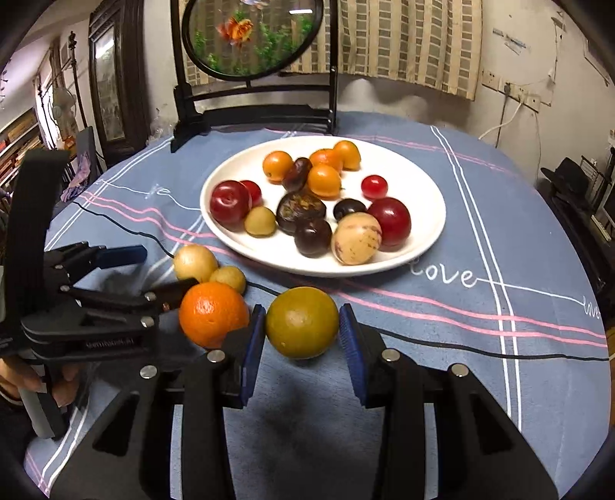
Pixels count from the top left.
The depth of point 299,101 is 95.0 cm.
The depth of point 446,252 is 19.4 cm.
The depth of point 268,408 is 11.7 cm.
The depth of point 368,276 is 18.3 cm.
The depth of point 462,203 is 24.3 cm.
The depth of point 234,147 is 37.8 cm.
